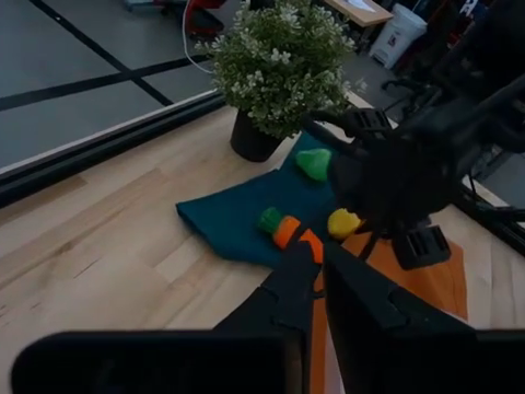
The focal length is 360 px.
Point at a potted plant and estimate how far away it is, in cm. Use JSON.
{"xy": [284, 47], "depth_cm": 39.1}
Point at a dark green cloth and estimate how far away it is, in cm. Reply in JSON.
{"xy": [221, 215], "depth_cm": 40.8}
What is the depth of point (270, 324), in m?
0.060
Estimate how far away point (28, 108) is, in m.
1.586
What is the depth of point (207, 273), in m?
0.360
